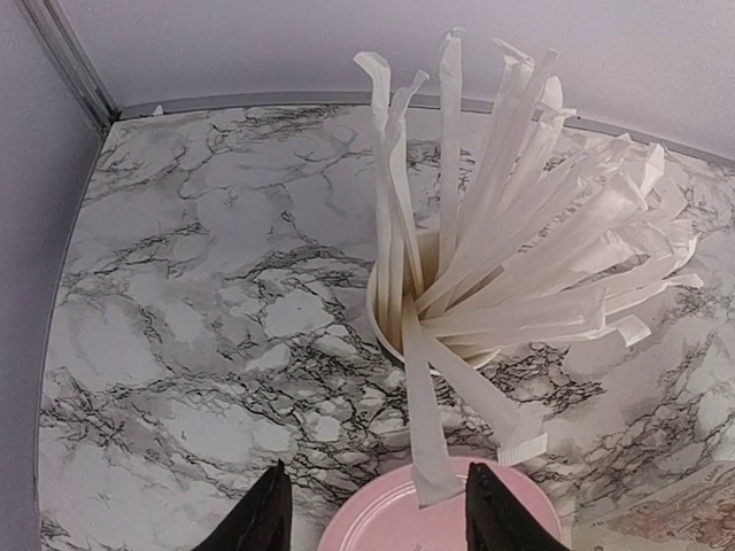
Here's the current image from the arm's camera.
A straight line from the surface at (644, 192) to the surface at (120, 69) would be 0.53 m long.
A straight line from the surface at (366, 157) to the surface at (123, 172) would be 0.28 m long.
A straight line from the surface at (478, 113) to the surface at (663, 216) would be 0.35 m long.
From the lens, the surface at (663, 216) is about 0.12 m away.
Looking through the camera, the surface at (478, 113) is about 0.42 m away.
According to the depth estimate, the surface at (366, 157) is 0.38 m from the camera.
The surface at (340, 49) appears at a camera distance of 0.37 m.
